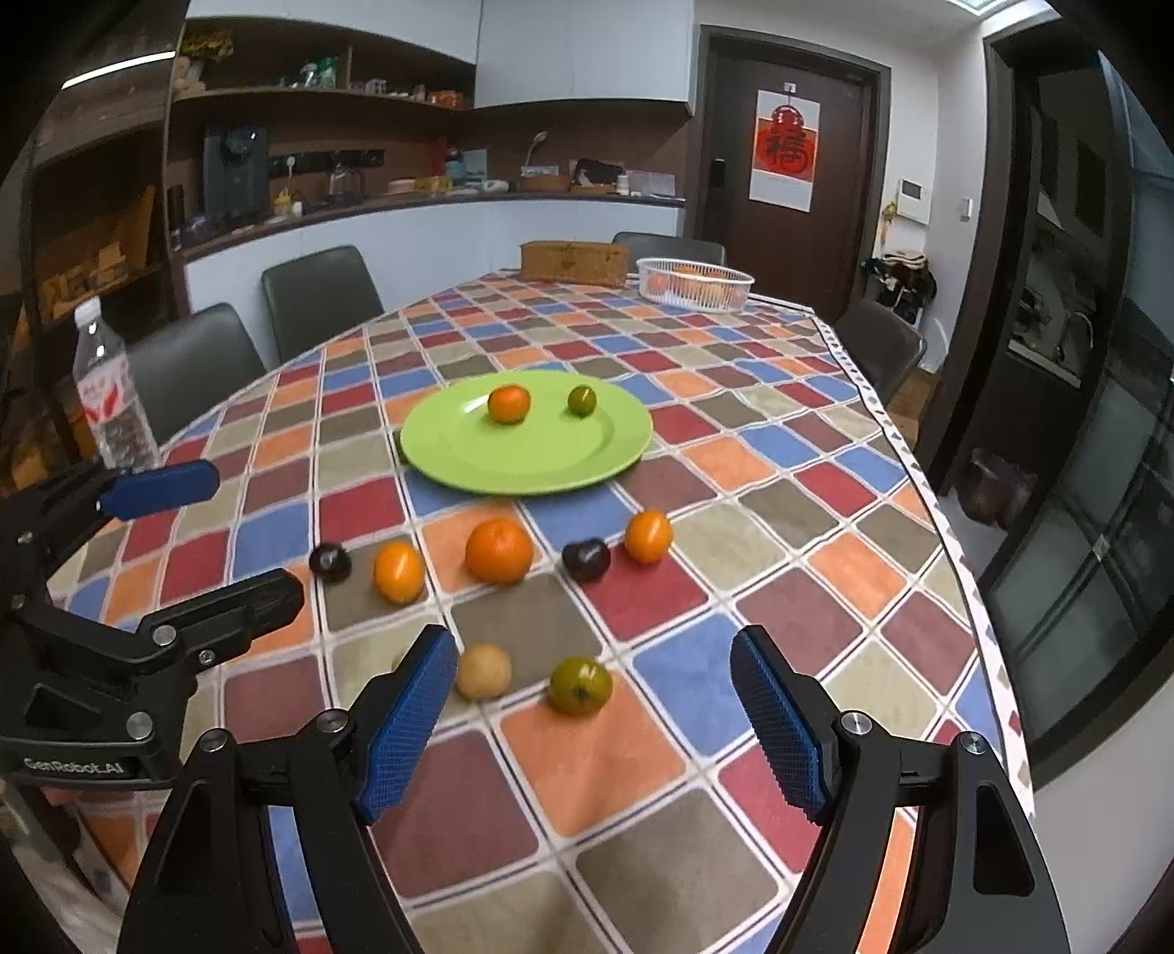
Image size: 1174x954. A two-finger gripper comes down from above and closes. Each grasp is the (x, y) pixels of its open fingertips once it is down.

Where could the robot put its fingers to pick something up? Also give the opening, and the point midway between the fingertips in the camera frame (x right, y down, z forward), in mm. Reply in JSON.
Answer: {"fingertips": [[570, 538], [589, 606]], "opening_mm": 58, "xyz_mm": [-9, 39, 276]}

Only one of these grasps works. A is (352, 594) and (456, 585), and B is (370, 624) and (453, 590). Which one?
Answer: A

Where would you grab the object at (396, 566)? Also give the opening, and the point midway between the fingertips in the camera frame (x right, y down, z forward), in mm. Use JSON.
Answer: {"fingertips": [[362, 598], [443, 569]], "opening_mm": 54, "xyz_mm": [-116, 47, 255]}

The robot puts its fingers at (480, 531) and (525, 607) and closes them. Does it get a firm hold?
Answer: Yes

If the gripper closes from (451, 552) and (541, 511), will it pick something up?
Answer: No

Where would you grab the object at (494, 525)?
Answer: [[455, 599], [555, 548]]

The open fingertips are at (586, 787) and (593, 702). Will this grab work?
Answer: No

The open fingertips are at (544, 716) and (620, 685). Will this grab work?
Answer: Yes

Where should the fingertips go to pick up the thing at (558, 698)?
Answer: [[583, 644], [593, 751]]

